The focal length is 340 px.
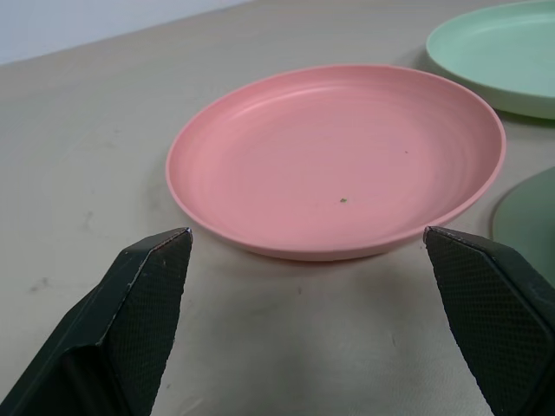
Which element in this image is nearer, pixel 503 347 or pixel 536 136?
pixel 503 347

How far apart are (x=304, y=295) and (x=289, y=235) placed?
3.5 cm

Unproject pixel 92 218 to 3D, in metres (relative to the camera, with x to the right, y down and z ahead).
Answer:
(-0.119, 0.006, 0.218)

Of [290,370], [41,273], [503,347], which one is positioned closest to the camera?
[503,347]

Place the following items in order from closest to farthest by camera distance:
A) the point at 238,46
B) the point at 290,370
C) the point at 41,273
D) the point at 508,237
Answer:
the point at 290,370 → the point at 508,237 → the point at 41,273 → the point at 238,46

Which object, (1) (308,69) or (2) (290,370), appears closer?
(2) (290,370)

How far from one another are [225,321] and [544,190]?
0.17 m

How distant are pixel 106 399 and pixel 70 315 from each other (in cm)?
1.7

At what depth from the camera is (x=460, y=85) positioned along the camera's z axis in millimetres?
231

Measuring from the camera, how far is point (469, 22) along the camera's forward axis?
0.31 m

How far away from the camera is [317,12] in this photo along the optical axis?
0.47 meters

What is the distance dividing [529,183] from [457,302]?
5.18 inches

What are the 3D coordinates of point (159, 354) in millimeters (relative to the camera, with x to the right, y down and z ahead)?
(-27, 34, 79)

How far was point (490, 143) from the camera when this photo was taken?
17.9 centimetres

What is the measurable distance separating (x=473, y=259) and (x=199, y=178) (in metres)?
0.17

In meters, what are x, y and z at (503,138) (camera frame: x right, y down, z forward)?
(0.113, -0.036, 0.169)

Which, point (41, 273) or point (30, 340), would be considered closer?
point (30, 340)

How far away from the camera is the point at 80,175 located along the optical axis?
259mm

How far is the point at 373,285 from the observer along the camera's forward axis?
0.15 m

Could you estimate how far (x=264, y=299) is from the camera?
0.15 metres

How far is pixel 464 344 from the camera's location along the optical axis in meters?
0.08

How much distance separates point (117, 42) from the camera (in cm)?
53.5

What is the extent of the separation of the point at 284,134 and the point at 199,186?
0.244 feet
